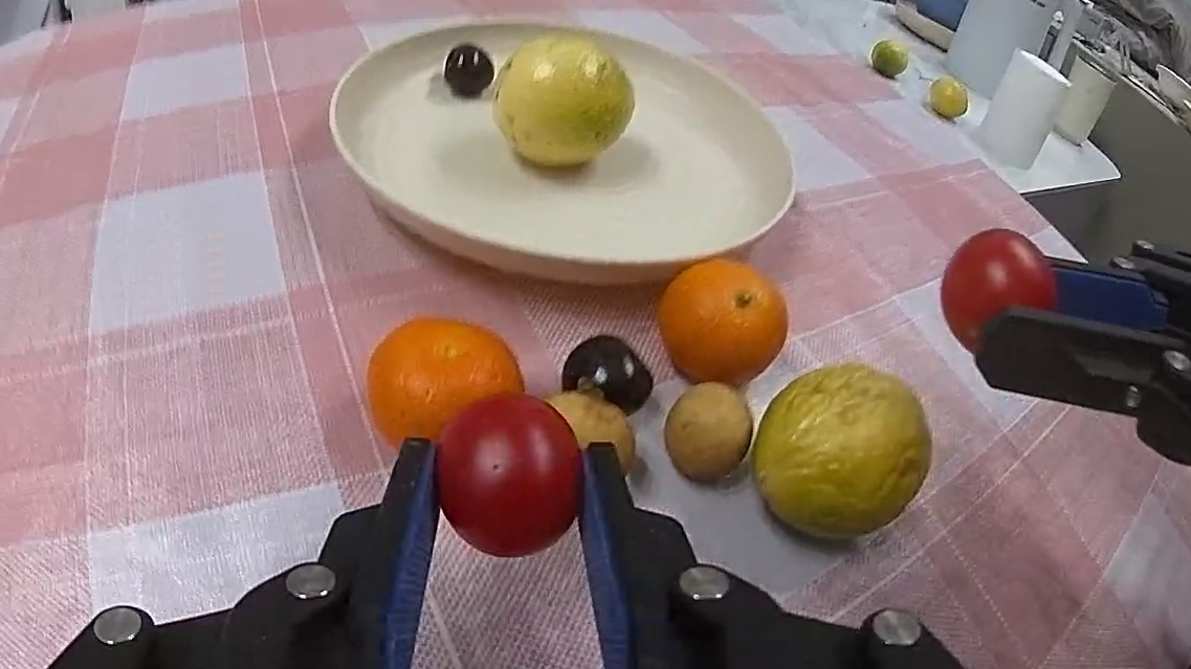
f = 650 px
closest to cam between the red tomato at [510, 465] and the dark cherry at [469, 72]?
red tomato

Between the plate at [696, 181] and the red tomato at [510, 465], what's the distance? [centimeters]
20.3

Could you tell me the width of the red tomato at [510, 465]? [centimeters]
2.6

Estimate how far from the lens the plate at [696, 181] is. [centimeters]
27.6

